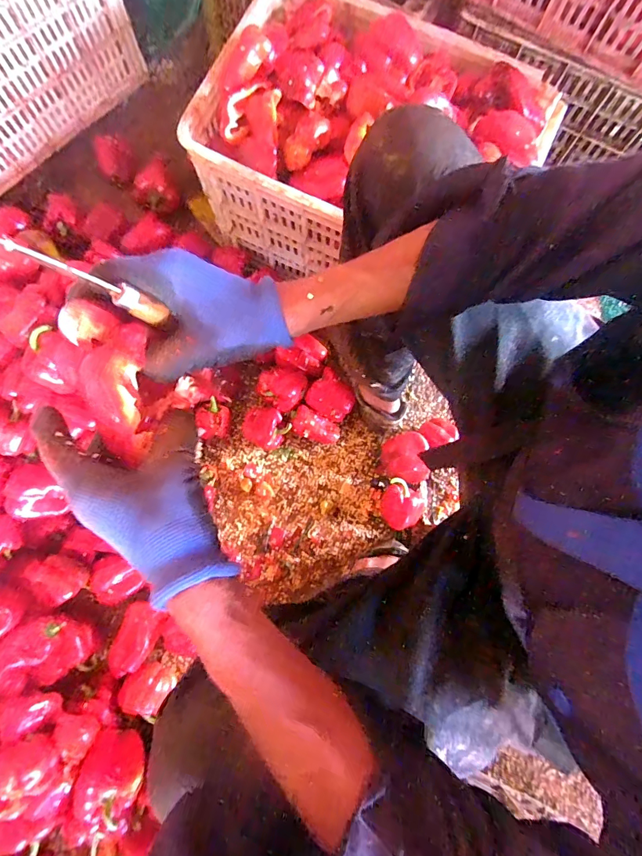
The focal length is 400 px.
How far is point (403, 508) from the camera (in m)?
0.728
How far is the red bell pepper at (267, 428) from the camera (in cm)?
77.6
